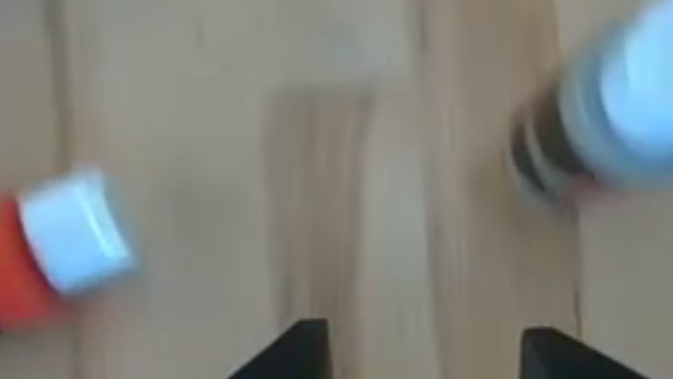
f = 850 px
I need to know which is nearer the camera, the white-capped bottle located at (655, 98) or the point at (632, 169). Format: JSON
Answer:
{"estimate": "white-capped bottle located at (655, 98)"}
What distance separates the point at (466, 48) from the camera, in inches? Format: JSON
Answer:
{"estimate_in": 9.7}
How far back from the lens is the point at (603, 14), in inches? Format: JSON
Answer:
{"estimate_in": 9.7}
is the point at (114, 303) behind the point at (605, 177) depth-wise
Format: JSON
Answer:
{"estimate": true}
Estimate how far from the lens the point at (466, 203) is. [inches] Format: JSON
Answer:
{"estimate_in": 9.5}
